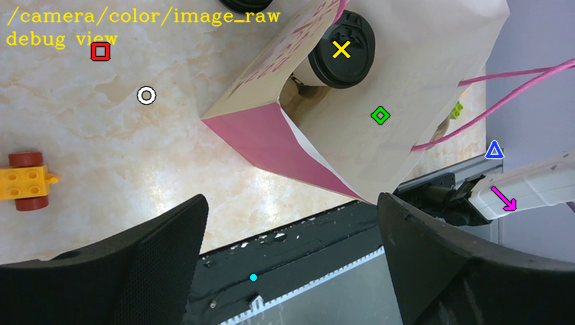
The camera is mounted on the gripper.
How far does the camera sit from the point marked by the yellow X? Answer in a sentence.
From the lens, the point marked by the yellow X is about 33.5 cm away.
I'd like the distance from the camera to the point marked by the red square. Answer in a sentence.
The point marked by the red square appears at a camera distance of 34.2 cm.
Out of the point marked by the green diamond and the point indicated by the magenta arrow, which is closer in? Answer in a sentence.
Weighing the point marked by the green diamond against the point indicated by the magenta arrow for camera distance, the nearer is the point marked by the green diamond.
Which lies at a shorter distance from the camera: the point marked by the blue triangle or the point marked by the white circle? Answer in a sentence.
From the camera's viewpoint, the closer of the point marked by the blue triangle and the point marked by the white circle is the point marked by the white circle.
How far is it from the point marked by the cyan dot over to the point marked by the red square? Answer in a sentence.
The segment joining the point marked by the cyan dot and the point marked by the red square has a length of 37.9 cm.
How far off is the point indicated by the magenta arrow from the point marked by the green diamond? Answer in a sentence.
A string stretched from the point marked by the green diamond to the point indicated by the magenta arrow would measure 31.0 cm.
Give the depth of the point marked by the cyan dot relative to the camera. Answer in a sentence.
From the viewpoint of this photo, the point marked by the cyan dot is 46.9 cm away.
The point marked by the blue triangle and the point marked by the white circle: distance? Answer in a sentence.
The distance separating the point marked by the blue triangle and the point marked by the white circle is roughly 83.5 cm.
